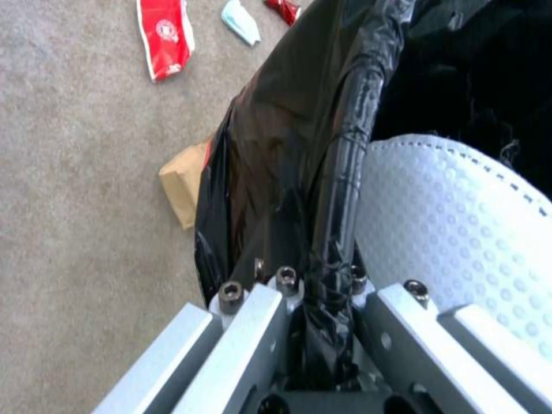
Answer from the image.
When the point at 23,312 and the point at 199,105 are compared by distance to the camera, the closer is the point at 23,312.
The point at 141,277 is at a depth of 17.3 inches.
Seen from the camera, of the point at 44,325 and the point at 151,245 the further one is the point at 151,245.
